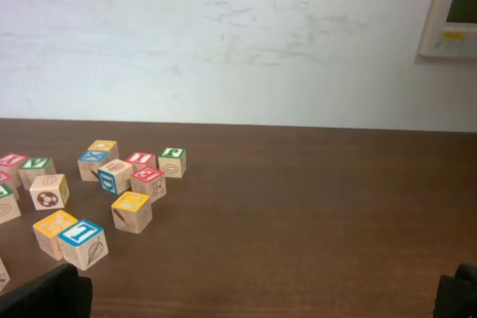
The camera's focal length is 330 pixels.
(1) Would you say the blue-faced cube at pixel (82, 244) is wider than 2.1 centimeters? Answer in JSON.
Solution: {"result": true}
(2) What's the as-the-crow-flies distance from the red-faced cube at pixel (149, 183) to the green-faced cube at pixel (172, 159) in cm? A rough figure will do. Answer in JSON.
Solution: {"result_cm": 6}
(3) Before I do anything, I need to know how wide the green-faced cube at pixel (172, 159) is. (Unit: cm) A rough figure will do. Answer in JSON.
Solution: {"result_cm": 4}
